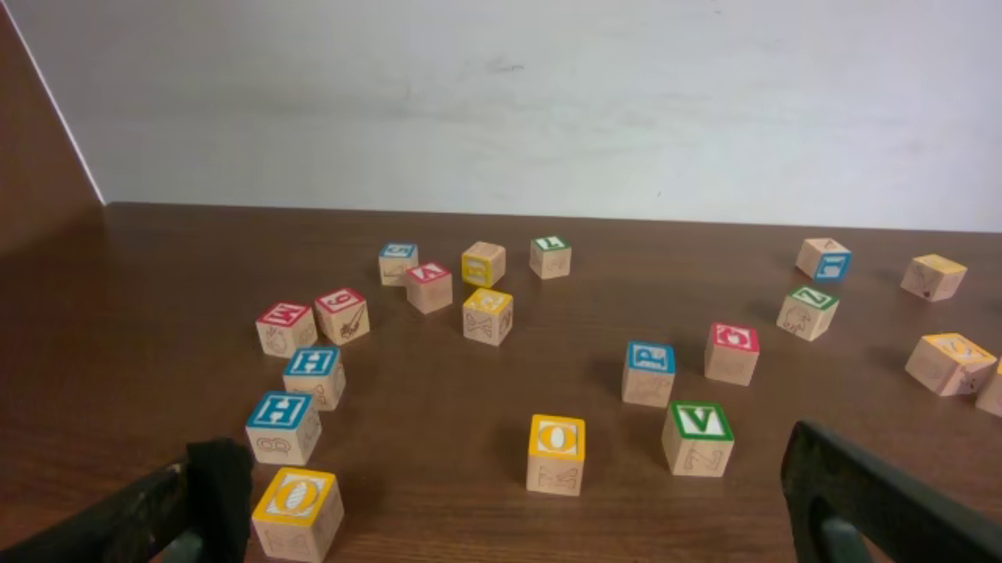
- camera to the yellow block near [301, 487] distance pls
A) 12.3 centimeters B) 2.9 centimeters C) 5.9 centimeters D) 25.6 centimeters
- D)
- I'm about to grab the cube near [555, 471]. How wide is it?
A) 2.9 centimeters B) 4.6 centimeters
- A)
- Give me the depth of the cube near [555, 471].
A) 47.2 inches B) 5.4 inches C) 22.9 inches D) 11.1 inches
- D)
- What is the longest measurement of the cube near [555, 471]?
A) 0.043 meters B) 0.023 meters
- A)
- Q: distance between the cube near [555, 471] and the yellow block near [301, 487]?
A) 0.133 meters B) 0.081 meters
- A)
